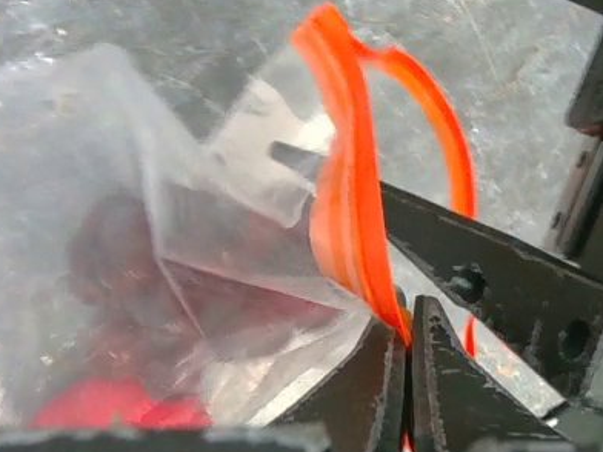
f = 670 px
**For this photo, is pixel [480, 434] or pixel [442, 3] closer to the camera?**
Pixel [480, 434] is closer.

**Given pixel [173, 386] and pixel [354, 422], return the one closer to the camera.**
Pixel [354, 422] is the nearer one.

**Pick the nearer of pixel [29, 54] and pixel [537, 214].**
Pixel [29, 54] sits closer.

**Depth estimate for pixel [540, 23], please.**
Looks like 448 mm.

**Distance, pixel [480, 434] to pixel [173, 386]?**
I get 272 mm.

**Please determine how far apart pixel [354, 422] and pixel [537, 214] are.**
About 387 mm, straight-line.

**Estimate the true distance between pixel [442, 3] and pixel [540, 23].**
My estimate is 82 mm.

